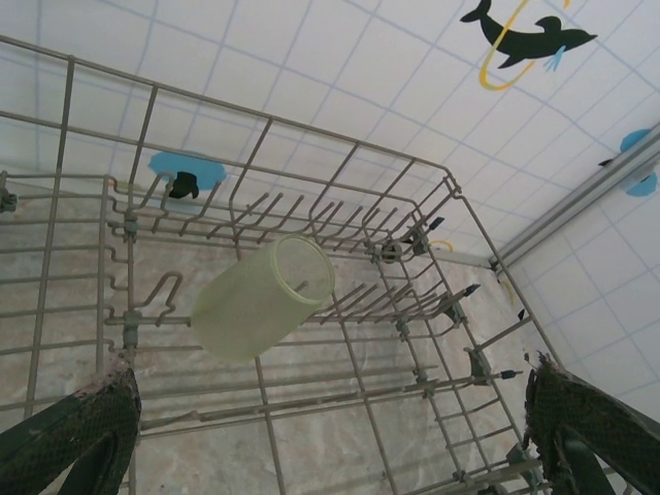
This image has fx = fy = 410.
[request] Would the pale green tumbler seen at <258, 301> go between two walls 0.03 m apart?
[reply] no
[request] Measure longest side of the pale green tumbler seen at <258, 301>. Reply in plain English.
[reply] Around 0.128 m long.
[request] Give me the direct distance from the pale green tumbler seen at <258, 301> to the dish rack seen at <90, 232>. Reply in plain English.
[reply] They're about 0.226 m apart.
